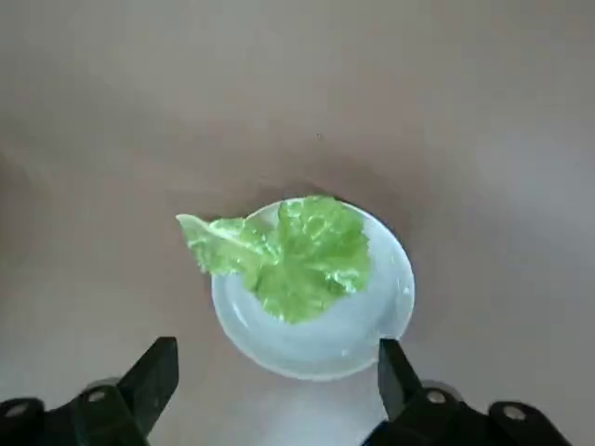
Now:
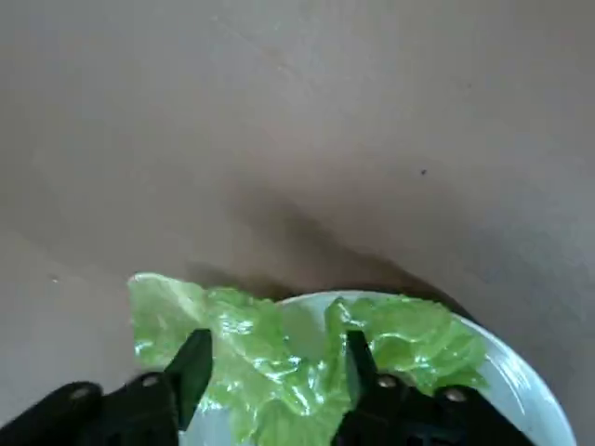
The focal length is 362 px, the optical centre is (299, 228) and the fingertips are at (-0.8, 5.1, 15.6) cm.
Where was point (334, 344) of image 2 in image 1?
[286, 230]
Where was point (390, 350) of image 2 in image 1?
[310, 223]
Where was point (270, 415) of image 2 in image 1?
[263, 276]
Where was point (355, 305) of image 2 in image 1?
[292, 206]
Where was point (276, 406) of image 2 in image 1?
[265, 270]
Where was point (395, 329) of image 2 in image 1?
[313, 213]
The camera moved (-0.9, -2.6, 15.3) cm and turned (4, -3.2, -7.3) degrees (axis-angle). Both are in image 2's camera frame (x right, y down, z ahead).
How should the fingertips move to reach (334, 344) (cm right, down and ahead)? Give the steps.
Match in image 1: (286, 230)
Lens distortion: small
With the camera's turn undone = (286, 230) rotated by (-4, 3.2, 7.3) degrees = (304, 255)
Disparity in y = 255 - 344 = -89 px
Pixels from centre = 255 - 228 = 27 px
Depth = (focal length * move down - pixels from centre * move ahead) / disparity = (362 * (-2.6) - 27 * 15.3) / (-89) = (-941.2 - 413.1) / (-89) = -1354.3 / (-89) = 15.2 cm
Right of the camera = (x - centre x) * depth / focal length = (334 - 299) * 15.2 / 362 = 1.5 cm
Down from the camera = (y - centre y) * depth / focal length = (344 - 228) * 15.2 / 362 = 4.9 cm
Offset = (right, down, depth) - fingertips = (1.5, 4.9, 15.2) - (-0.8, 5.1, 15.6) = (2.3, -0.2, -0.4) cm
Is that point where the fingertips would close? maybe
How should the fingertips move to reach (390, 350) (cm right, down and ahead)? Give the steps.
Match in image 1: (310, 223)
Lens distortion: small
With the camera's turn undone = (310, 223) rotated by (-4, 3.2, 7.3) degrees = (329, 251)
Disparity in y = 251 - 350 = -99 px
Pixels from centre = 251 - 228 = 23 px
Depth = (focal length * move down - pixels from centre * move ahead) / disparity = (362 * (-2.6) - 23 * 15.3) / (-99) = (-941.2 - 351.9) / (-99) = -1293.1 / (-99) = 13.1 cm
Right of the camera = (x - centre x) * depth / focal length = (390 - 299) * 13.1 / 362 = 3.3 cm
Down from the camera = (y - centre y) * depth / focal length = (350 - 228) * 13.1 / 362 = 4.4 cm
Offset = (right, down, depth) - fingertips = (3.3, 4.4, 13.1) - (-0.8, 5.1, 15.6) = (4.1, -0.7, -2.5) cm
Is that point where the fingertips would close? maybe
